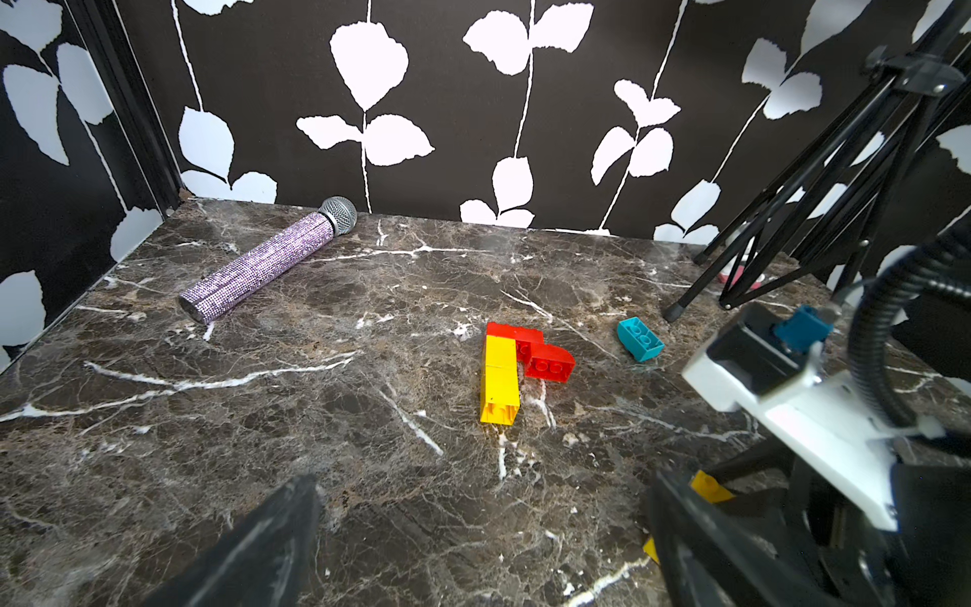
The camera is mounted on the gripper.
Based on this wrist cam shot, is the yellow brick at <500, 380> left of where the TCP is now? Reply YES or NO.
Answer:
NO
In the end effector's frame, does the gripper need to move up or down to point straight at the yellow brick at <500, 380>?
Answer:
down
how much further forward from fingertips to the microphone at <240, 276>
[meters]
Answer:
about 0.269 meters
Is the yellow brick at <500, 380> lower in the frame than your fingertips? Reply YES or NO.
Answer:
NO
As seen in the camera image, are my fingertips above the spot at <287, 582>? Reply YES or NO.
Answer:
YES
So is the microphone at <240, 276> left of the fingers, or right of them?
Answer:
left
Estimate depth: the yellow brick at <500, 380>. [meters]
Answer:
about 0.322 meters
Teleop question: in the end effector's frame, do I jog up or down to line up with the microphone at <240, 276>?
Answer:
down
